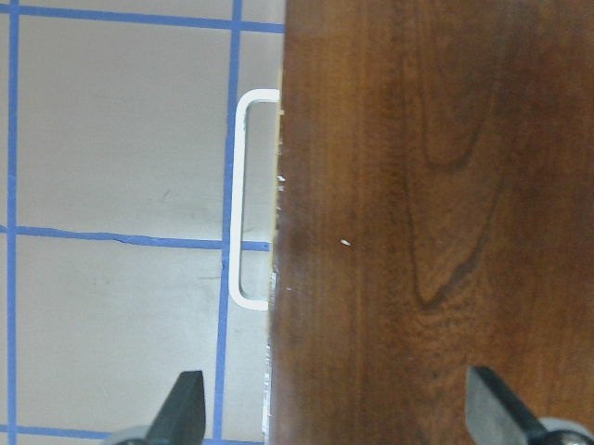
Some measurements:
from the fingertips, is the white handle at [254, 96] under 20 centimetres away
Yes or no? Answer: no
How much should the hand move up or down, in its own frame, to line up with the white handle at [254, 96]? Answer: 16.1 centimetres up
